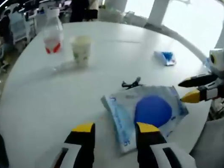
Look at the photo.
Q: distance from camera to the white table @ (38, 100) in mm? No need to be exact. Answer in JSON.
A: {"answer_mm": 159}
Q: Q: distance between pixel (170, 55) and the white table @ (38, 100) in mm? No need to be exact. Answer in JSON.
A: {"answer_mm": 599}
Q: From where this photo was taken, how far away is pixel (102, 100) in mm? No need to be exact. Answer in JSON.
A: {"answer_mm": 196}
